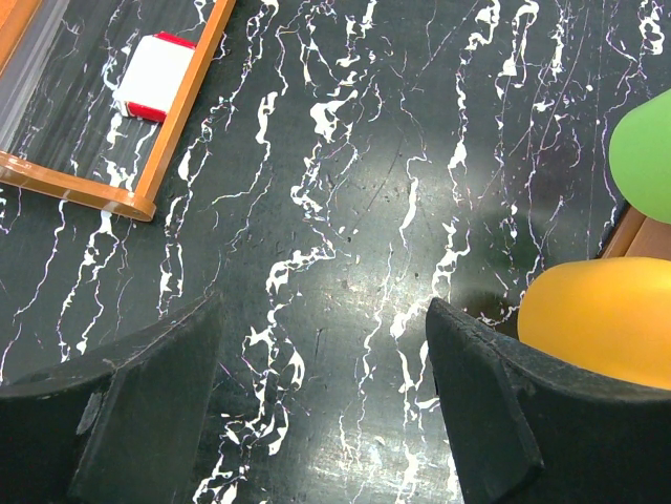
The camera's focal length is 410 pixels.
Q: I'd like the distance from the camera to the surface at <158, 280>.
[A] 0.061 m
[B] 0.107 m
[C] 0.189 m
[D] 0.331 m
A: [D] 0.331 m
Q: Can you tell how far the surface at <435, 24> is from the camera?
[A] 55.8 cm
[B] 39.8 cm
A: [B] 39.8 cm
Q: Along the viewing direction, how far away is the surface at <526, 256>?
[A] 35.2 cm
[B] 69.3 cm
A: [A] 35.2 cm
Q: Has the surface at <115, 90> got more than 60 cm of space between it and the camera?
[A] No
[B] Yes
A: [A] No
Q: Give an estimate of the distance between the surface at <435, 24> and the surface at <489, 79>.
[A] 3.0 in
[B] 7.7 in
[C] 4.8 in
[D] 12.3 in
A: [A] 3.0 in
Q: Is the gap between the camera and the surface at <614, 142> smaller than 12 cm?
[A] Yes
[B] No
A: [B] No
